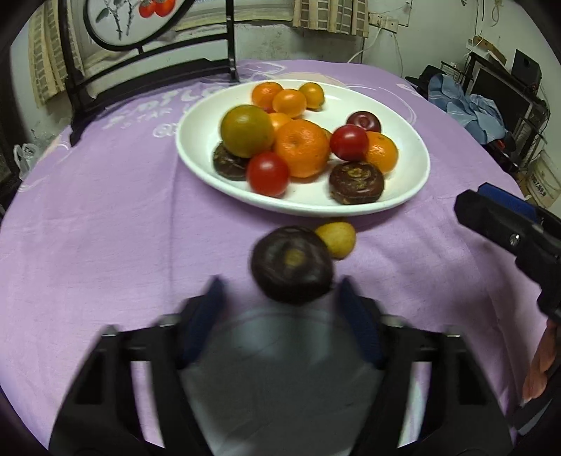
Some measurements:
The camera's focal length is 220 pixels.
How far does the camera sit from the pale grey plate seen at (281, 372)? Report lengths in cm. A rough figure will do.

10 cm

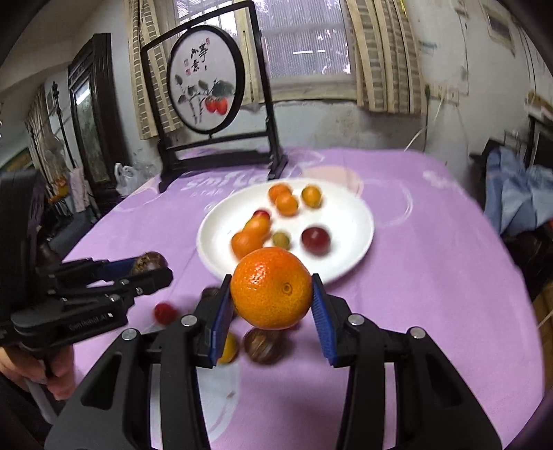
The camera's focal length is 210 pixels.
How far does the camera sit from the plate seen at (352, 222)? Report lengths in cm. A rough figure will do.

31 cm

